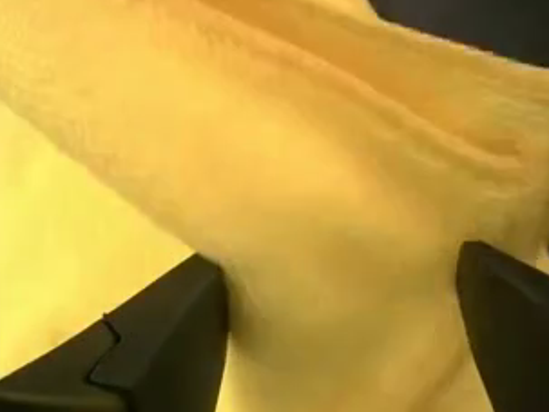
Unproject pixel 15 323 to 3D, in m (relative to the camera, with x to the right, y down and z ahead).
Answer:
(-0.079, 0.036, 0.183)

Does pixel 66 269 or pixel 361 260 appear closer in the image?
pixel 361 260

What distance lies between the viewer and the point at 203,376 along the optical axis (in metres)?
0.09

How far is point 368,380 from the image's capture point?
0.412 feet

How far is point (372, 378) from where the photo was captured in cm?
12.6

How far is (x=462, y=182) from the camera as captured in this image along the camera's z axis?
12.0 centimetres

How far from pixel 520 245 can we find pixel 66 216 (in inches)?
5.35

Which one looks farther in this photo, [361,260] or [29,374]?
[361,260]

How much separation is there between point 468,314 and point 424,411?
1.40 inches

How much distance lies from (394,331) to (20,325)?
11.8 cm

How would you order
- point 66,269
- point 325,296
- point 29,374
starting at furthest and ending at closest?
point 66,269, point 325,296, point 29,374

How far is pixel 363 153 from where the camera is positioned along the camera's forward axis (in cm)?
12.1

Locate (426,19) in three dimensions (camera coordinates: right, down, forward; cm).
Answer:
(4.7, -5.7, 17.4)

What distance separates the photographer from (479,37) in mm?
165

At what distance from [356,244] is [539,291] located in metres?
0.04

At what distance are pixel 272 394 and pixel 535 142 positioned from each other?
77 mm

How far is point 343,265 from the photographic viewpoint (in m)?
0.12

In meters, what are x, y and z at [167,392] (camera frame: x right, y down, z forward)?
(-0.012, 0.022, 0.071)

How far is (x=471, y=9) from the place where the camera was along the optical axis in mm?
170

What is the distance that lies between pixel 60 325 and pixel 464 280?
0.12 m

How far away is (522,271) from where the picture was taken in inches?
3.58

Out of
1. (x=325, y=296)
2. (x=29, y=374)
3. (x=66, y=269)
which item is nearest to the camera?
(x=29, y=374)
